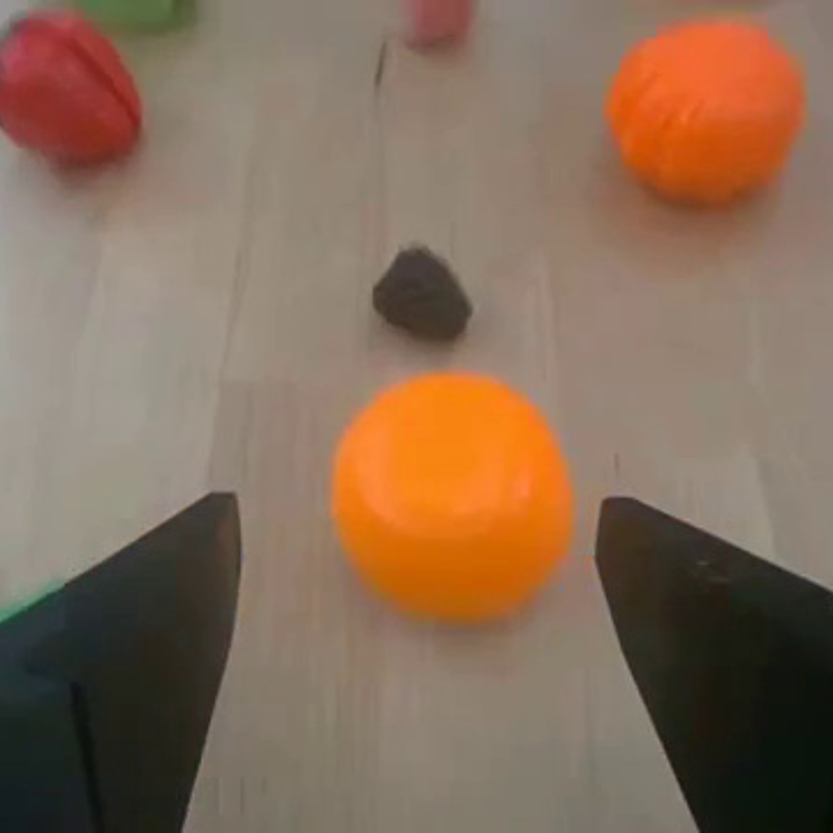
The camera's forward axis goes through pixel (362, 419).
Where would the orange pumpkin be in the camera's coordinate system (x right, y down, z forward)? Give x, y, z in inches.

[3.6, -3.1, 7.7]

In the camera's frame, with x right, y down, z forward, what is the (x, y, z) position of the orange ball in inches?

[0.7, 0.7, 5.7]

